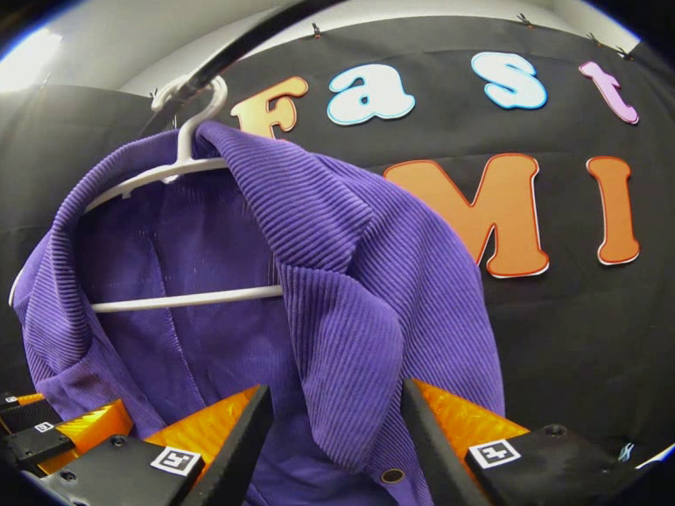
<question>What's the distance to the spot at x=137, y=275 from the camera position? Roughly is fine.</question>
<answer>211 millimeters</answer>
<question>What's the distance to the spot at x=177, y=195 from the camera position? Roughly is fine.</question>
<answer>192 millimeters</answer>
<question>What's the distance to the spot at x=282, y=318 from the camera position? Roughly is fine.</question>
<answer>204 millimeters</answer>
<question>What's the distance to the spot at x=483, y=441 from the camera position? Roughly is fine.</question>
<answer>69 millimeters</answer>
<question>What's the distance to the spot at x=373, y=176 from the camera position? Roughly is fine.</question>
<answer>188 millimeters</answer>
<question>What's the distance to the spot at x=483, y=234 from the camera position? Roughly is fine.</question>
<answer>586 millimeters</answer>
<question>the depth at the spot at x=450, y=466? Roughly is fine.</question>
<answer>60 millimeters</answer>
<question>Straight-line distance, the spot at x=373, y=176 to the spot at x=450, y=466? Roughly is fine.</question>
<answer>189 millimeters</answer>
